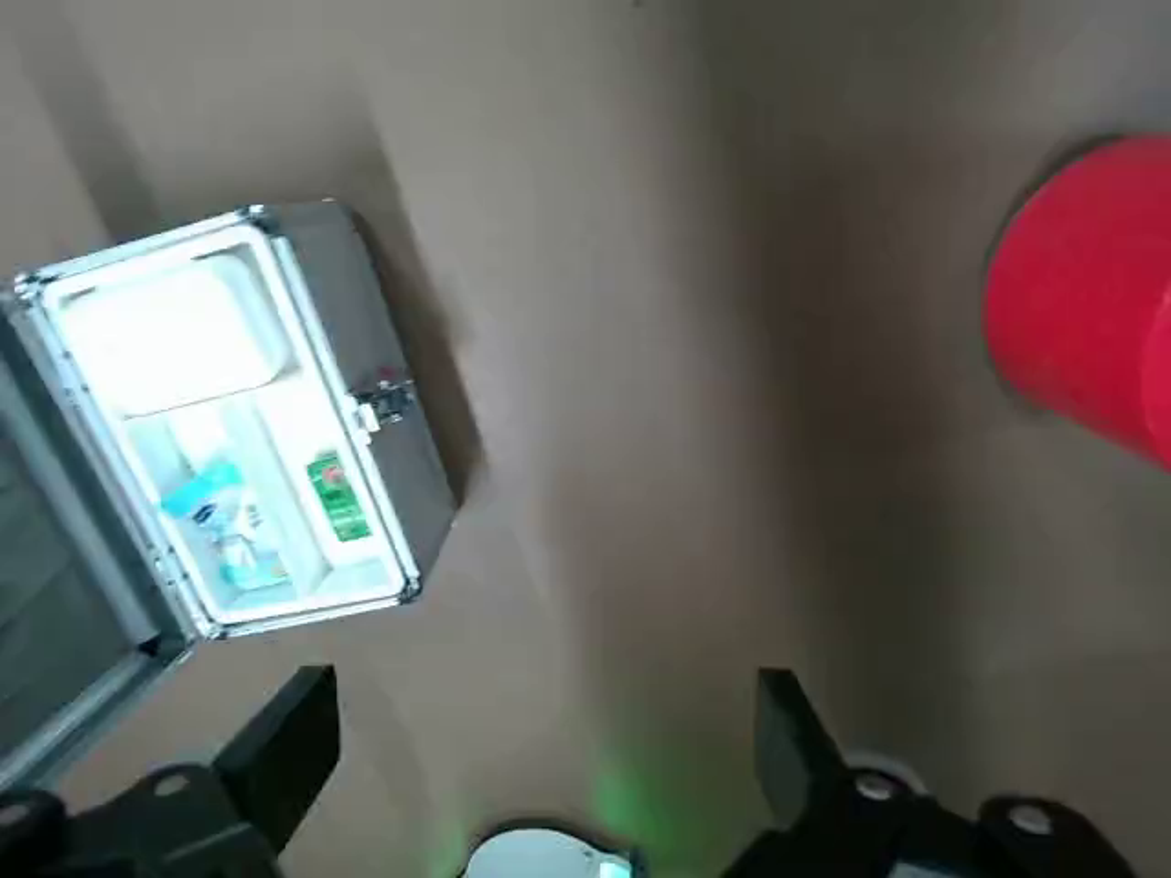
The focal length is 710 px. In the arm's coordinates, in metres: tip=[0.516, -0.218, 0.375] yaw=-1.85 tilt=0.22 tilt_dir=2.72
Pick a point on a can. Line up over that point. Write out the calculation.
Can: at (1089, 339)
Spot straight below the gripper: (602, 342)
Offset right in the picture ≈ 0.264 m
Offset up in the picture ≈ 0.025 m
Picture right, in the arm's axes = (cos(yaw), sin(yaw)) = (cos(-1.85), sin(-1.85)) = (-0.276, -0.961)
Picture up, in the arm's axes = (-sin(yaw), cos(yaw)) = (0.961, -0.276)
Move = offset right * picture right + offset up * picture up = 0.264 * (-0.276, -0.961) + 0.025 * (0.961, -0.276) = (-0.049, -0.261) m
New position = tip + move = (0.516, -0.218) + (-0.049, -0.261) = (0.467, -0.479) m
Length of the move = sqrt((-0.049)^2 + (-0.261)^2) = 0.266 m
Lined up before the move (within 0.02 m)? 0.266 >= 0.02, so no
